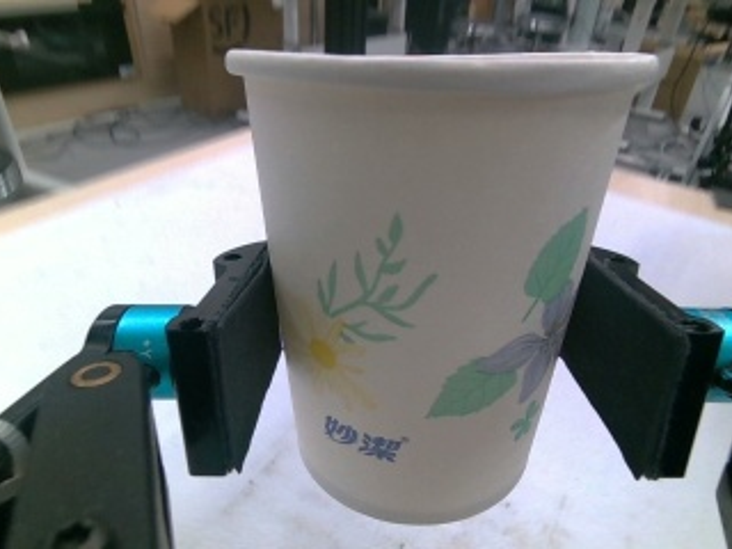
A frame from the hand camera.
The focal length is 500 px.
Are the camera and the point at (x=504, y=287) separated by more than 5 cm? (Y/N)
Y
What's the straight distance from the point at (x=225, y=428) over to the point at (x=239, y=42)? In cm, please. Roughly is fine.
257 cm
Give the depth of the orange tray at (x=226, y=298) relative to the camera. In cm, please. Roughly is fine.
I can't answer that: there isn't an orange tray in the photo.
